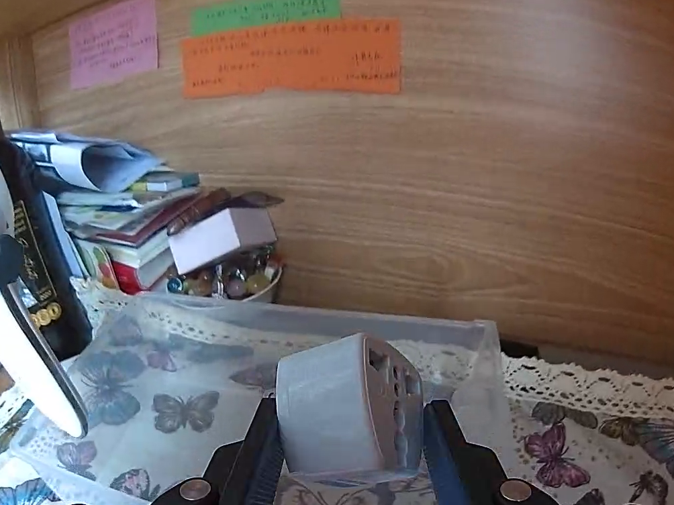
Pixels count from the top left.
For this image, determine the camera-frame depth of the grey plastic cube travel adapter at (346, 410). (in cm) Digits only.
10
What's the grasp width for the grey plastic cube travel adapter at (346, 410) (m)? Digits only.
0.04
